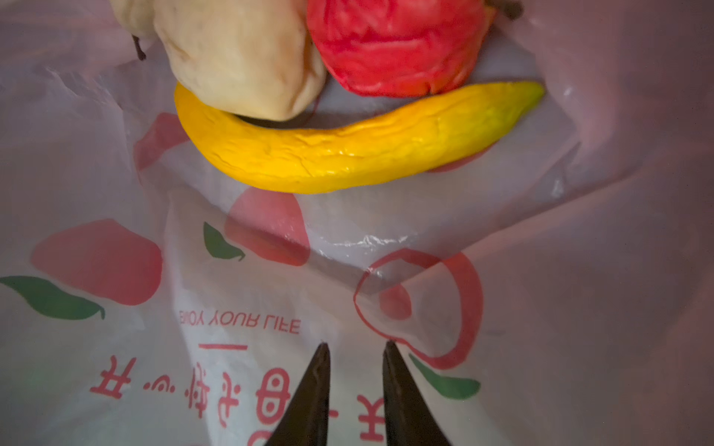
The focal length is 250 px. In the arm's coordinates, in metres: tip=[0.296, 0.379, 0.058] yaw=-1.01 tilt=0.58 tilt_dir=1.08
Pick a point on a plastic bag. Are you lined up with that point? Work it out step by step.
Plastic bag: pixel (579, 309)
Spot straight below the gripper: (373, 320)
Error right in the picture ≈ 0.092 m
Error up in the picture ≈ 0.012 m
Picture right, in the arm's axes = (cos(yaw), sin(yaw)) = (cos(-1.01), sin(-1.01)) = (0.532, -0.847)
Picture up, in the arm's axes = (-sin(yaw), cos(yaw)) = (0.847, 0.532)
Move = error right * picture right + error up * picture up = 0.092 * (0.532, -0.847) + 0.012 * (0.847, 0.532) = (0.059, -0.072) m
Target = tip + move = (0.296, 0.379) + (0.059, -0.072) = (0.355, 0.307) m
Distance to move = sqrt(0.059^2 + (-0.072)^2) = 0.093 m
Lined up (within 0.02 m)? 0.093 >= 0.02, so no
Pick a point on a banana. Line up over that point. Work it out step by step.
Banana: pixel (348, 154)
Spot straight below the gripper: (373, 320)
Error right in the picture ≈ -0.003 m
Error up in the picture ≈ 0.075 m
Picture right, in the arm's axes = (cos(yaw), sin(yaw)) = (cos(-1.01), sin(-1.01)) = (0.532, -0.847)
Picture up, in the arm's axes = (-sin(yaw), cos(yaw)) = (0.847, 0.532)
Move = error right * picture right + error up * picture up = -0.003 * (0.532, -0.847) + 0.075 * (0.847, 0.532) = (0.062, 0.042) m
Target = tip + move = (0.296, 0.379) + (0.062, 0.042) = (0.358, 0.421) m
Distance to move = sqrt(0.062^2 + 0.042^2) = 0.075 m
Lined up before moving (within 0.02 m)? 0.075 >= 0.02, so no
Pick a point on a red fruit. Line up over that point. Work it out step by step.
Red fruit: pixel (394, 47)
Spot straight below the gripper: (373, 320)
Error right in the picture ≈ 0.018 m
Error up in the picture ≈ 0.106 m
Picture right, in the arm's axes = (cos(yaw), sin(yaw)) = (cos(-1.01), sin(-1.01)) = (0.532, -0.847)
Picture up, in the arm's axes = (-sin(yaw), cos(yaw)) = (0.847, 0.532)
Move = error right * picture right + error up * picture up = 0.018 * (0.532, -0.847) + 0.106 * (0.847, 0.532) = (0.099, 0.041) m
Target = tip + move = (0.296, 0.379) + (0.099, 0.041) = (0.395, 0.420) m
Distance to move = sqrt(0.099^2 + 0.041^2) = 0.107 m
Lined up before moving (within 0.02 m)? 0.107 >= 0.02, so no
